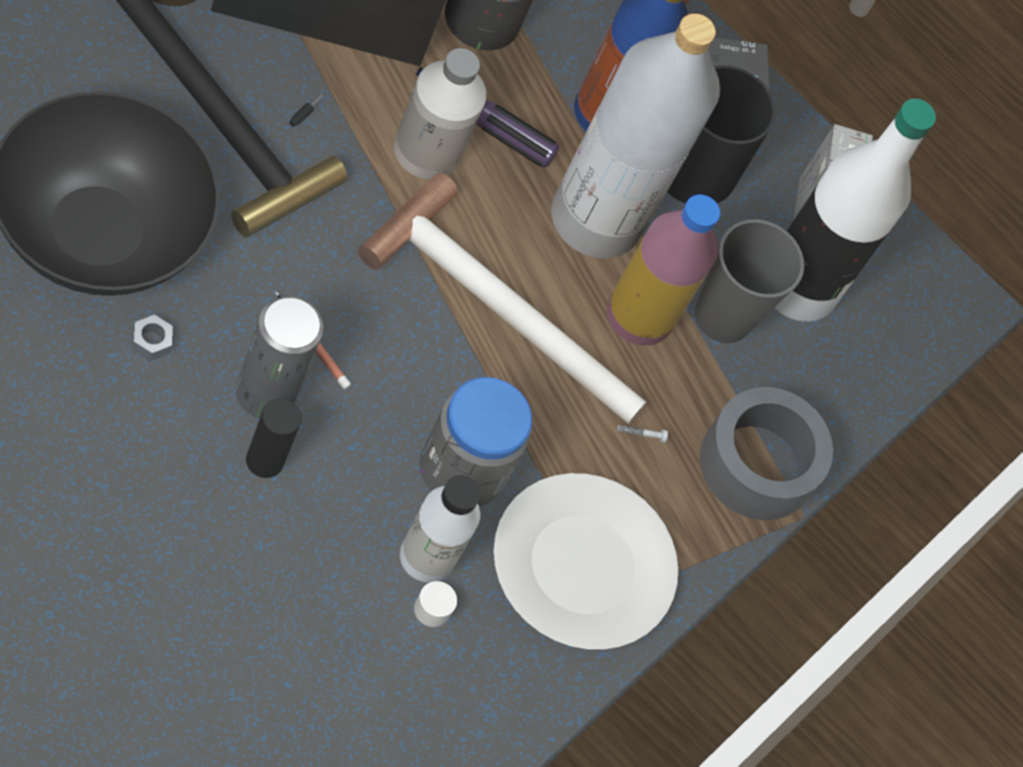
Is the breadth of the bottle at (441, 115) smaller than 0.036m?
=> no
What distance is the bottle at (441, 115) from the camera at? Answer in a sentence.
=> The camera's distance to the bottle at (441, 115) comes out to 2.41m.
